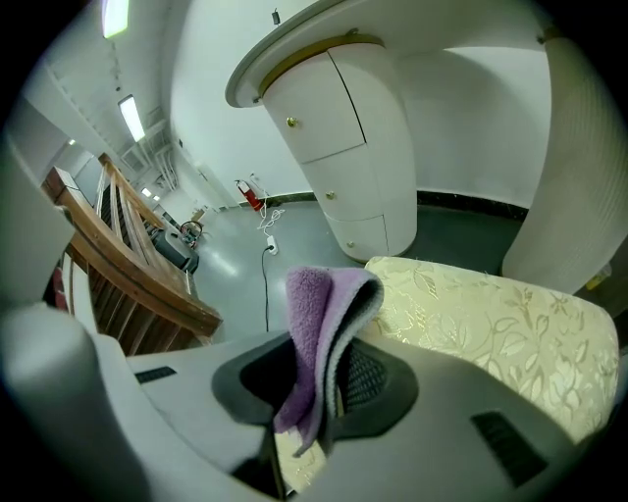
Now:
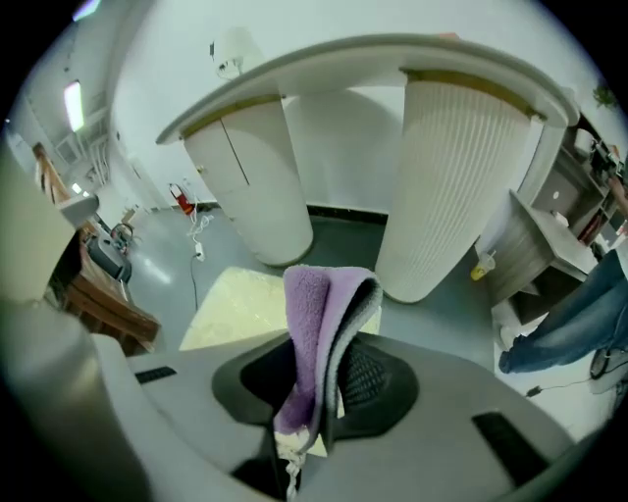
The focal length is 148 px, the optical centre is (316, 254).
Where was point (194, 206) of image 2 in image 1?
[264, 201]
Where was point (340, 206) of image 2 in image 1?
[443, 192]
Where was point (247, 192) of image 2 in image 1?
[361, 155]
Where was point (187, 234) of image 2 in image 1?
[257, 228]
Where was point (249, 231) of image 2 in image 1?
[350, 216]
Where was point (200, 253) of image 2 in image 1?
[273, 246]
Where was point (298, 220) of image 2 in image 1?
[411, 203]
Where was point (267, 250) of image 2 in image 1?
[367, 243]
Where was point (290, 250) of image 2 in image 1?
[396, 244]
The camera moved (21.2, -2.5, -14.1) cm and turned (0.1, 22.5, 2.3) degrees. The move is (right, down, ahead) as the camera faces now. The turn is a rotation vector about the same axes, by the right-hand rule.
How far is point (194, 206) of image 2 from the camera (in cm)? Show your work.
Same point in image 1: (264, 201)
Lens distortion: too large to triangulate
Estimated depth ≈ 158.4 cm
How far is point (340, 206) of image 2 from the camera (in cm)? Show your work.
Same point in image 1: (443, 192)
Lens distortion: too large to triangulate
Estimated depth ≈ 94.4 cm
